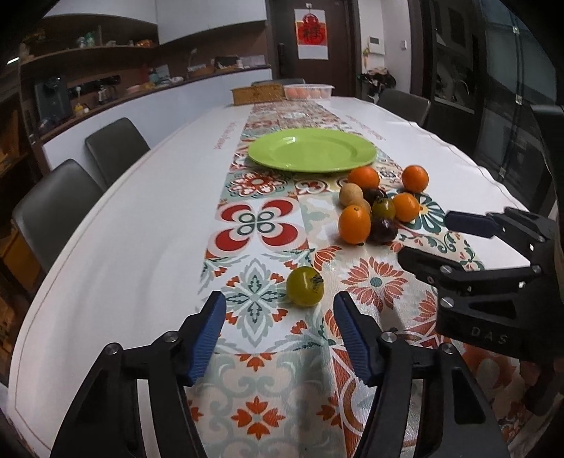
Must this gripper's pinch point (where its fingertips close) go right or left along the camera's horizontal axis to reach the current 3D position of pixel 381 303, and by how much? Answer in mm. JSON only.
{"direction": "right", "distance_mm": 80}

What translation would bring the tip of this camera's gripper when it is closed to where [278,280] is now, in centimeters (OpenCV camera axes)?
(-0.1, -0.1, 4.6)

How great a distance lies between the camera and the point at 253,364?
127 mm

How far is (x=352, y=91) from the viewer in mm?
1987

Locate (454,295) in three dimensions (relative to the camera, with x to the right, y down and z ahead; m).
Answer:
(0.090, 0.029, 0.082)

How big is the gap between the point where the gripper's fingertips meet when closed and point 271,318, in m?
0.032

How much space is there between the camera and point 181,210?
0.874ft

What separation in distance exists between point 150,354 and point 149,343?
0.331ft

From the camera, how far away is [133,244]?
22.6 centimetres

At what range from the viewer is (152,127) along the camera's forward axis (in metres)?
1.197

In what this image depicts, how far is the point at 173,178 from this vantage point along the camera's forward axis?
0.350 meters

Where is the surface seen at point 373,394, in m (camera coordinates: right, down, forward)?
(0.060, 0.099, 0.103)

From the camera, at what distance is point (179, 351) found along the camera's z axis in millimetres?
69

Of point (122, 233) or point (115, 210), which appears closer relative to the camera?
point (122, 233)

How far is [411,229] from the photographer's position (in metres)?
0.206

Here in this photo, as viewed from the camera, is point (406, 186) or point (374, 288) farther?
point (406, 186)

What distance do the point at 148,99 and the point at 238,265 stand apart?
5.364 ft

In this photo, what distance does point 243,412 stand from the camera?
10.2cm

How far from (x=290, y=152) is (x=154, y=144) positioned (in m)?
1.363

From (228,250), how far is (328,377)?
143 millimetres

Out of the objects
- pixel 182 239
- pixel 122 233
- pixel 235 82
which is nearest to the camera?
pixel 182 239

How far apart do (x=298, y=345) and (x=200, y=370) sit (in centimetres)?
8.1

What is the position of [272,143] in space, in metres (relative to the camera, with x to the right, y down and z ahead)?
(-0.013, -0.181, 0.383)

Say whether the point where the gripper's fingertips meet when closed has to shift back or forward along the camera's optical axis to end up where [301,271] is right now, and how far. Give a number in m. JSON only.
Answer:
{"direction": "forward", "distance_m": 0.019}

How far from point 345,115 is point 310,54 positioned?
195.7cm

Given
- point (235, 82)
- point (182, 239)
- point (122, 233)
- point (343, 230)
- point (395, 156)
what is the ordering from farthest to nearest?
point (235, 82) → point (395, 156) → point (122, 233) → point (182, 239) → point (343, 230)

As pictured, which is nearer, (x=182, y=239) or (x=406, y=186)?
(x=182, y=239)
